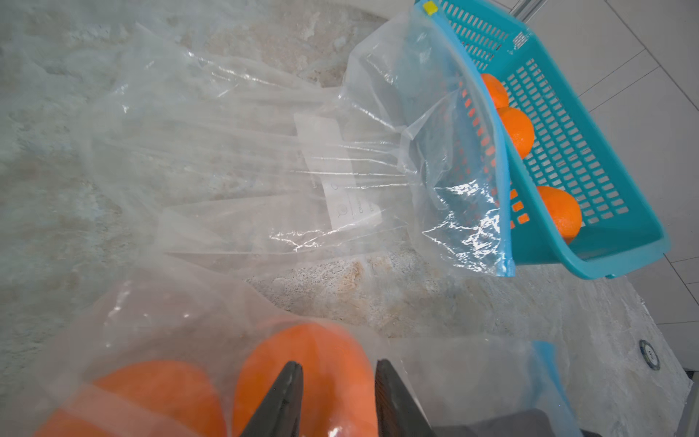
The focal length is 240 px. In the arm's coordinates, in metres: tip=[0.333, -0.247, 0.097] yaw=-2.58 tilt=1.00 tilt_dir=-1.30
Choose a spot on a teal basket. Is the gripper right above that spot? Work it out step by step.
Teal basket: at (620, 220)
Where the gripper would land: (291, 360)
Gap right in the image ~ 0.382 m
Gap up in the image ~ 0.141 m
Image right, in the arm's axes = (cos(yaw), sin(yaw)) = (cos(-2.58), sin(-2.58)) = (-0.846, -0.533)
Image up, in the arm's axes = (-sin(yaw), cos(yaw)) = (0.533, -0.846)
Move = gap right * image right + gap up * image up = 0.382 * (-0.846, -0.533) + 0.141 * (0.533, -0.846) = (-0.248, -0.323) m
Target = tip + move = (0.333, -0.247) + (-0.248, -0.323) = (0.085, -0.570) m
Length of the move = sqrt((-0.248)**2 + (-0.323)**2) = 0.407 m
Lined up (within 0.02 m)? 0.407 >= 0.02, so no
